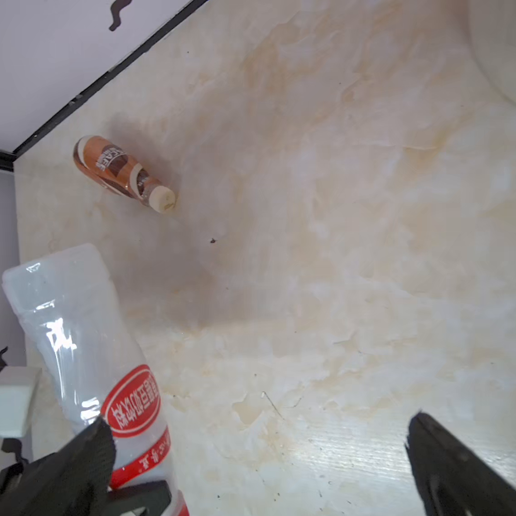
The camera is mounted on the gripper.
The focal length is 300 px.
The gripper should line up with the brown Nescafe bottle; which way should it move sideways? Left.
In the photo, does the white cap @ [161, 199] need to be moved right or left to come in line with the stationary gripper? Right.
